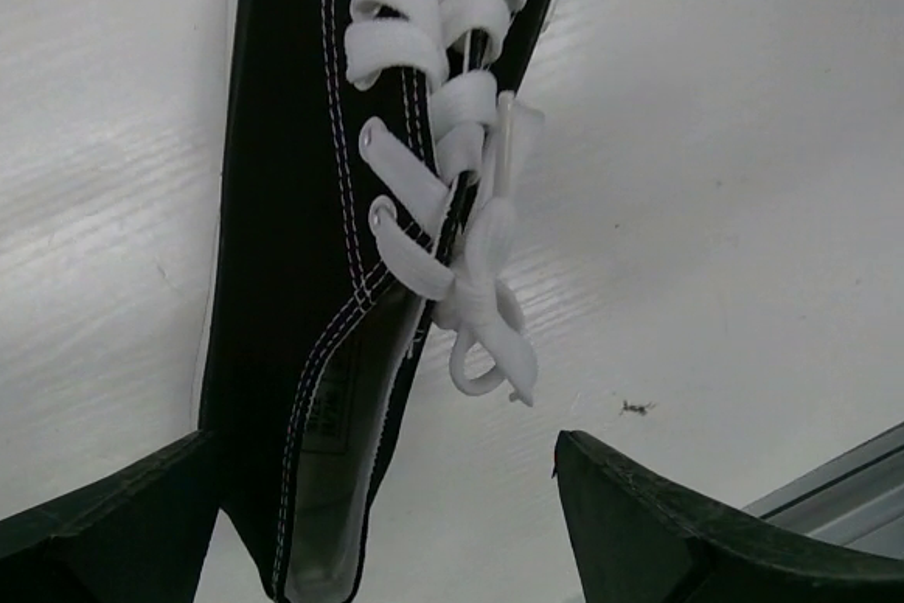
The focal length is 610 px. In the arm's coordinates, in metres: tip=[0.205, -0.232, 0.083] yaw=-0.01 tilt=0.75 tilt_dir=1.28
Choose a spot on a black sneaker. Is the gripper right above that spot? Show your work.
Black sneaker: pixel (372, 131)
Where the gripper would land: (347, 387)
Offset right in the picture ≈ -0.003 m
Offset up in the picture ≈ 0.072 m
Picture right, in the arm's axes = (cos(yaw), sin(yaw)) = (cos(-0.01), sin(-0.01)) = (1.000, -0.010)
Picture up, in the arm's axes = (-sin(yaw), cos(yaw)) = (0.010, 1.000)
Move = offset right × picture right + offset up × picture up = -0.003 × (1.000, -0.010) + 0.072 × (0.010, 1.000) = (-0.002, 0.072) m
Goal = tip + move = (0.205, -0.232) + (-0.002, 0.072) = (0.203, -0.160) m
Length of the move = √((-0.002)² + 0.072²) = 0.072 m
Lined up (within 0.02 m)? 0.072 ≥ 0.02, so no
